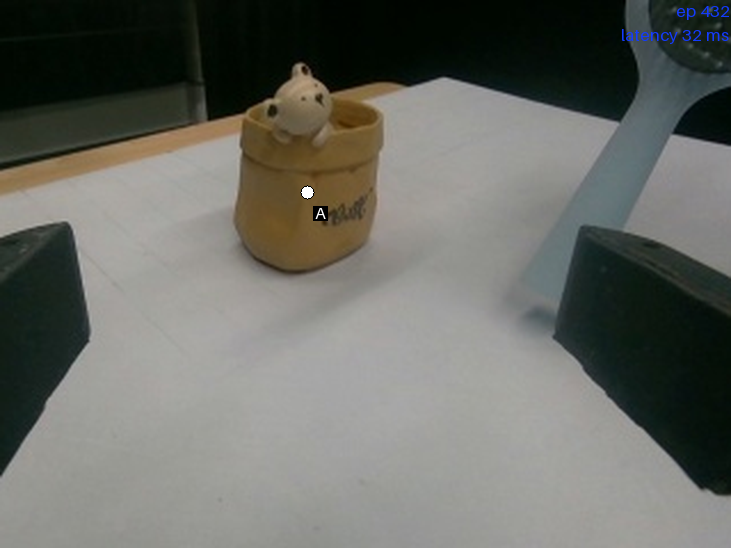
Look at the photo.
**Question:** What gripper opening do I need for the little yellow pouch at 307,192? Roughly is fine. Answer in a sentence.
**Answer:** The width of the little yellow pouch at 307,192 is 3 in.

